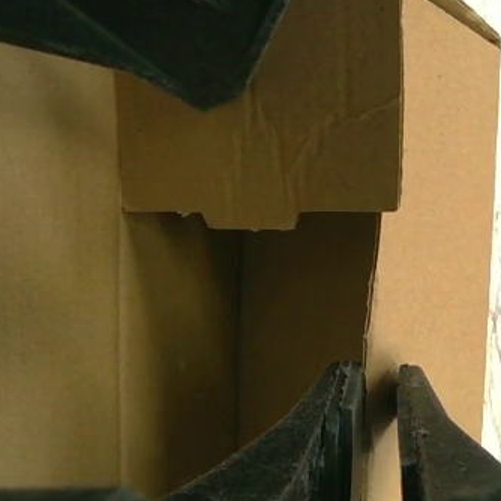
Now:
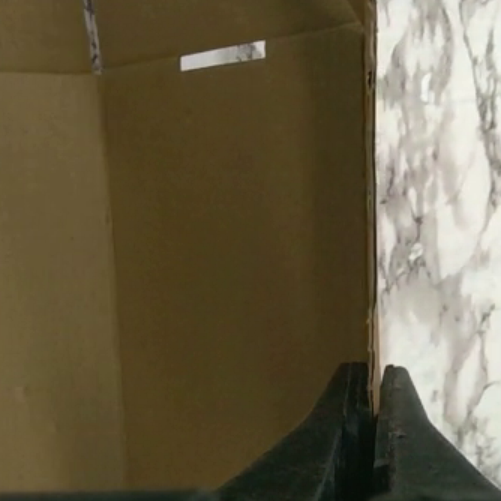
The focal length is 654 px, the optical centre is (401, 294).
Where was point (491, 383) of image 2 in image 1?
out of view
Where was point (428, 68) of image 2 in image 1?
out of view
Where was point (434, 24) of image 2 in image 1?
out of view
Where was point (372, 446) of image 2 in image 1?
on the gripper
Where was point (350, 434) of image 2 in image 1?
on the gripper
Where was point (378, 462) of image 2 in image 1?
on the gripper
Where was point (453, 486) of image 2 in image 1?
on the gripper
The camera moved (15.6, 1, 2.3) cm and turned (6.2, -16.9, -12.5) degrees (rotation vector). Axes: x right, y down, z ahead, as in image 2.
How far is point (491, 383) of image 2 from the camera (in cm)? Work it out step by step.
Same point in image 1: out of view, so can't triangulate
Estimated depth ≈ 42.9 cm
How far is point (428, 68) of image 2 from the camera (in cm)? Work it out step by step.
Same point in image 1: out of view, so can't triangulate
Estimated depth ≈ 33.9 cm
